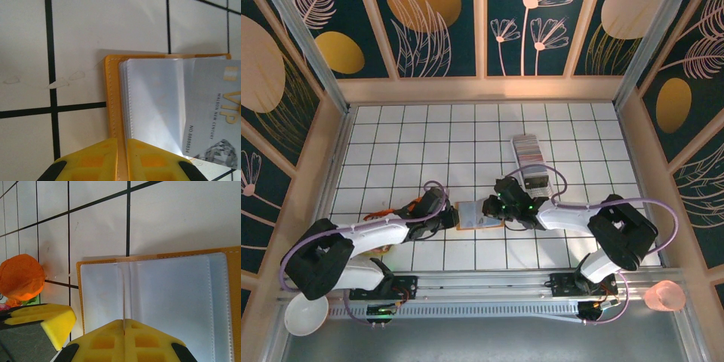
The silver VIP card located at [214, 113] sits 84 mm from the gripper's fingertips.
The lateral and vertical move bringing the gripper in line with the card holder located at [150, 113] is 22 mm right and 6 mm up.
